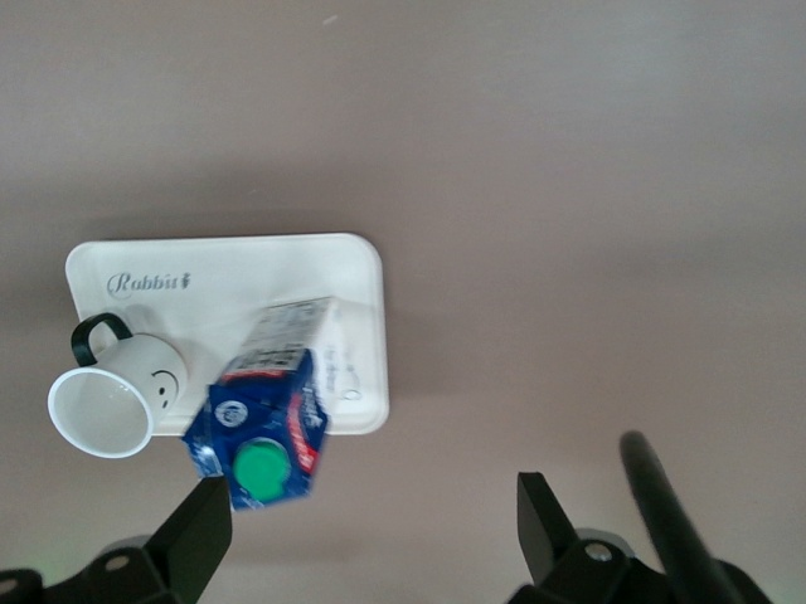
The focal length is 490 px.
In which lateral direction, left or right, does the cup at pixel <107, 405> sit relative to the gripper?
Left

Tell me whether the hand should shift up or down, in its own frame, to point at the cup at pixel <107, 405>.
Down

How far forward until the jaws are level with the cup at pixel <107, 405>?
30.6 cm

